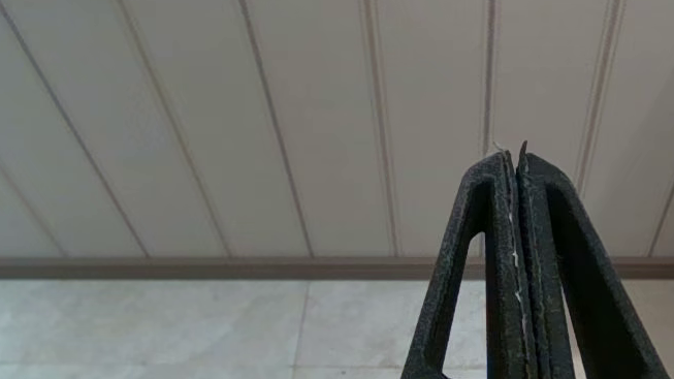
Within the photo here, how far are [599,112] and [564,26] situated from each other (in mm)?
125

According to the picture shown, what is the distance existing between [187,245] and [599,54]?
2.038ft

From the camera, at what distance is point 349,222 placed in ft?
3.035

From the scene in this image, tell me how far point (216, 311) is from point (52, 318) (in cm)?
23.2

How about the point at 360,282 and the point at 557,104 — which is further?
the point at 360,282

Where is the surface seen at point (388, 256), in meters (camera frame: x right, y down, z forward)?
(0.079, 0.096, 0.973)

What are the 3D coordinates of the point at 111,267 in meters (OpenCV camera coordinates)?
(-0.316, 0.114, 1.049)

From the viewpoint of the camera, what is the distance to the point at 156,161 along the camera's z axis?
874 mm

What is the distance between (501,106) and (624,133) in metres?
0.152

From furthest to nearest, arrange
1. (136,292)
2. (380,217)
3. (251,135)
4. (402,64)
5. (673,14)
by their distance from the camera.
(136,292)
(380,217)
(251,135)
(402,64)
(673,14)

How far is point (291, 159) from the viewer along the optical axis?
84.5cm

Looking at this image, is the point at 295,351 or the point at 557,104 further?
the point at 295,351

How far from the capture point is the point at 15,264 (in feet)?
3.531

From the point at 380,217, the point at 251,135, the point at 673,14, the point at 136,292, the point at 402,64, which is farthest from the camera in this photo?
the point at 136,292

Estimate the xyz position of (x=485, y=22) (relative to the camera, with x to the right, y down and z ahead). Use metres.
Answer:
(0.150, -0.167, 0.660)

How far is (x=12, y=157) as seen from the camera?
893 mm

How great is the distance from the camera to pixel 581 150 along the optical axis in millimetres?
771

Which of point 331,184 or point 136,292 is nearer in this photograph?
point 331,184

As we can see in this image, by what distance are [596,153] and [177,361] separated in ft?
2.017

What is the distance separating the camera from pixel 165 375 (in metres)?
0.946

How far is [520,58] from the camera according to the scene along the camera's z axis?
68.6 centimetres

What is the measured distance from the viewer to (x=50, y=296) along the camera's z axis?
105.7 cm

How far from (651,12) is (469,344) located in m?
0.505
